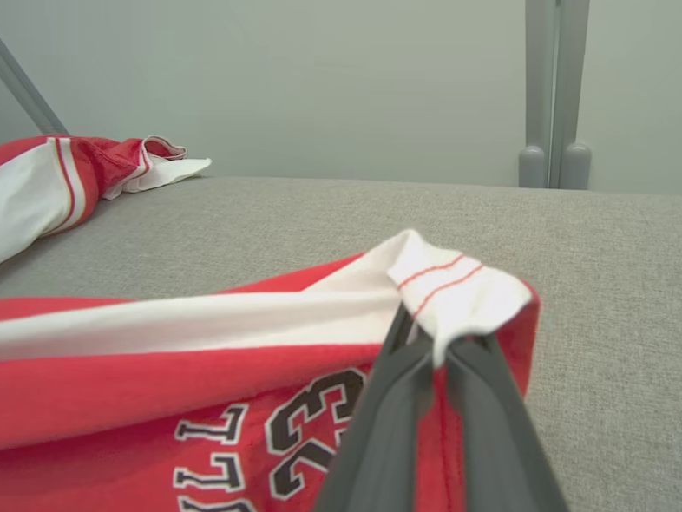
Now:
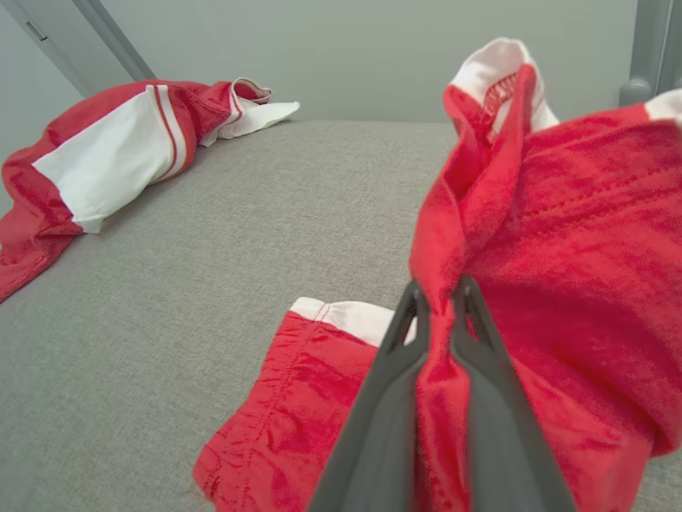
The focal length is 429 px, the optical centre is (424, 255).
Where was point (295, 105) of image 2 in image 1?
[207, 161]
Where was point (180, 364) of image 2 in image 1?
hidden
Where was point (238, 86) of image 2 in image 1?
[149, 143]
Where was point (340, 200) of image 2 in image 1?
[239, 247]
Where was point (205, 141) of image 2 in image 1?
[108, 195]
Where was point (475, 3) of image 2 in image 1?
[387, 77]
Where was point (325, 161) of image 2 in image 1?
[229, 212]
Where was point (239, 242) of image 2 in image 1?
[130, 290]
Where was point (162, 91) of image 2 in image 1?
[64, 144]
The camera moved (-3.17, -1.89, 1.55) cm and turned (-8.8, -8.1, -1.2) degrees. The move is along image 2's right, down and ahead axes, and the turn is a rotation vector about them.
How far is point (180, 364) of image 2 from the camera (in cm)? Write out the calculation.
Same point in image 1: hidden, so can't triangulate
Estimated depth ≈ 26.9 cm
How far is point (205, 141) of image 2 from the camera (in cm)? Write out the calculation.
Same point in image 1: (108, 195)
Lens distortion: too large to triangulate
Estimated depth ≈ 45.6 cm
